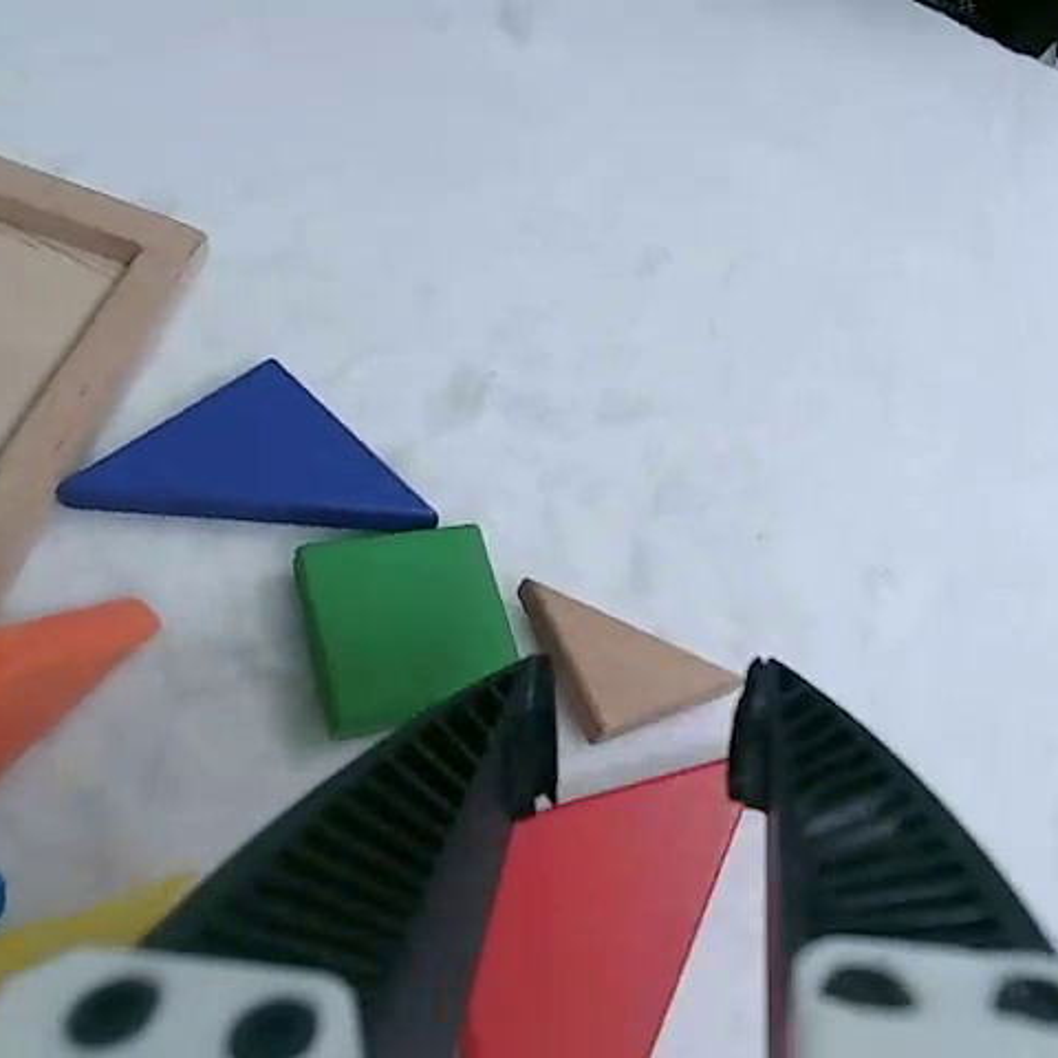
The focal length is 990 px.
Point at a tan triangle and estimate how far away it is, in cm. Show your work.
Position in the image: (622, 657)
Opposite edges: (585, 732), (634, 626)
Size in the image = √((634 - 585)² + (732 - 626)²) = 117 px
Real size ≈ 2.2 cm
Distance from the camera = focal length · real size / size in the image = 990 · 2.2 / 117 = 18.6 cm
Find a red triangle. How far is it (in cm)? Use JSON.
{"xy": [600, 893], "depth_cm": 16.9}
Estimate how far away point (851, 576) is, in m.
0.21
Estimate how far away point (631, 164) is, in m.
0.25
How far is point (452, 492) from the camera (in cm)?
19.3
